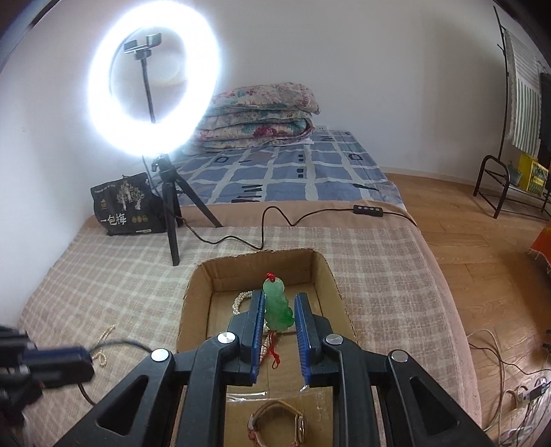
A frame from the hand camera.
Of the black bag seen at 128,206 and the open cardboard box seen at 193,298, the one sitting further away is the black bag.
Measured from the camera, the tripod seen at 168,213 is 369 millimetres away.
From the camera's viewpoint, the farther of point 281,179 and point 318,124 is point 318,124.
The vector from the open cardboard box seen at 193,298 to the green jade pendant seen at 278,307 has a length of 166 millimetres.
From where the picture was taken, the green jade pendant seen at 278,307 is about 122 millimetres away.
The distance from the camera to point 356,75 is 1125 millimetres.
Relative to the camera, point 352,78 sits at a depth of 1142 millimetres.
Along the camera's viewing axis, point 379,204 is 488 millimetres out.
